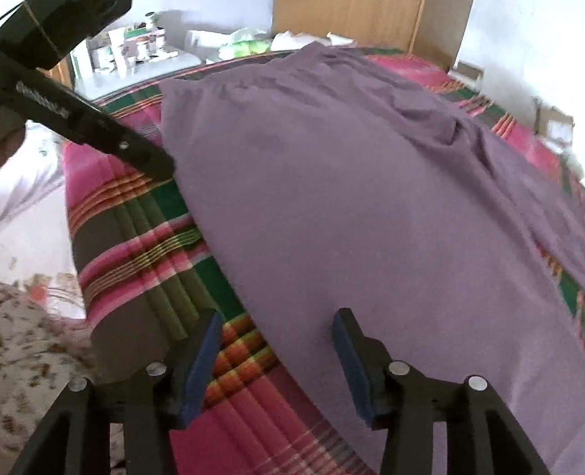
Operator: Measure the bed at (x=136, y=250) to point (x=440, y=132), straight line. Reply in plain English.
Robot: 26.9 cm
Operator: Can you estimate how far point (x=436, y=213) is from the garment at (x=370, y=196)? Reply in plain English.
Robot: It comes to 5.2 cm.
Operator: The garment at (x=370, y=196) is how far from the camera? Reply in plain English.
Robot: I'd say 18.1 cm.
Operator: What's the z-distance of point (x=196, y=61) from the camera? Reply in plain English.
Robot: Estimated at 70.4 cm.
